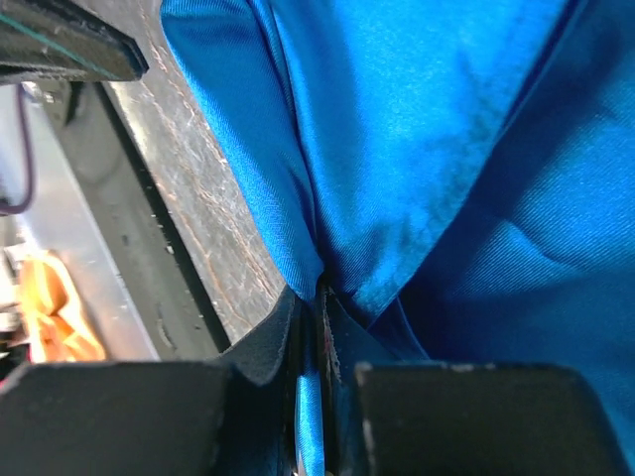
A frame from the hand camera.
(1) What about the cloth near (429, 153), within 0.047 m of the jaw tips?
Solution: no
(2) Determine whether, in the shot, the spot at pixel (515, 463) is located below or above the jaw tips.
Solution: below
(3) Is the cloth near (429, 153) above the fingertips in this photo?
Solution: yes
